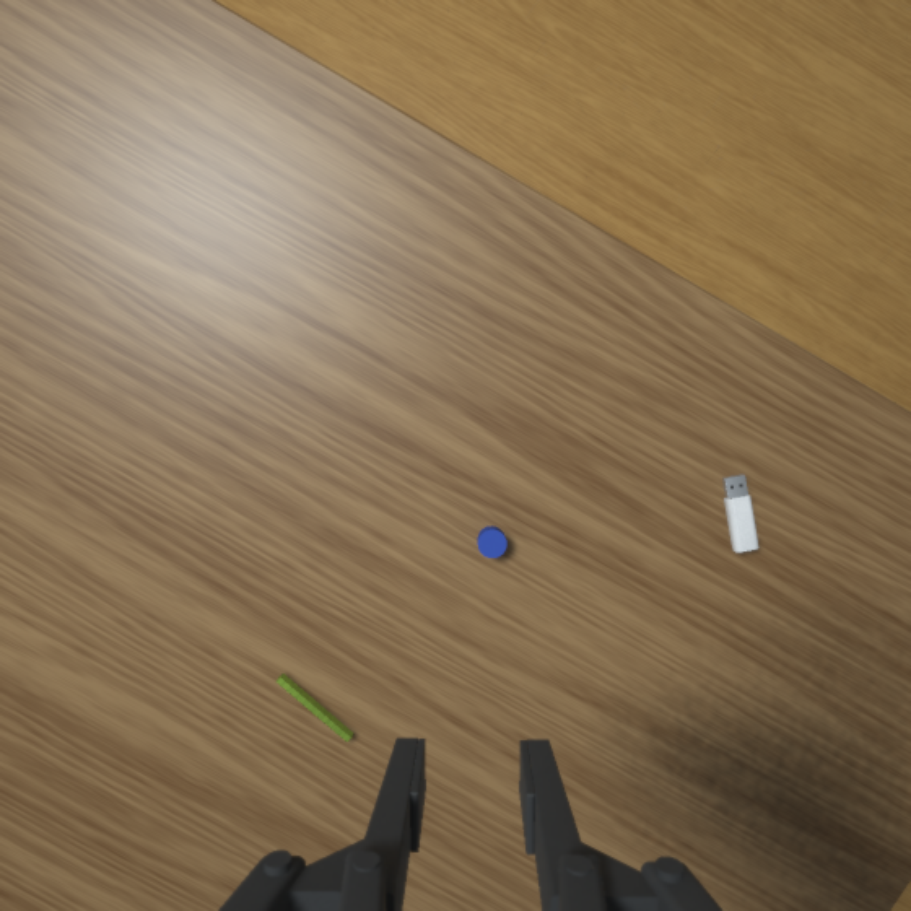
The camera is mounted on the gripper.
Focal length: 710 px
Horizontally, the driver bit at pixel (314,706) is offset from the gripper to the left.
The Euclidean distance from the gripper fingertips to the cap at pixel (492,542) is 240 mm.
I can touch the plug at pixel (739,514) with my fingertips by moving 153 mm right, 15 mm up and 245 mm forward.
The lateral move that lines the hand up with the point at (187,684) is 172 mm left.
The gripper's remaining advance to be level with the driver bit at pixel (314,706) is 243 mm.
To be in line with the point at (508,632), the fingertips should slide 21 mm right.
For the fingertips to be even with the point at (508,632), the arm must advance 251 mm.
The point at (640,566) is located 273 mm from the end effector's fingertips.
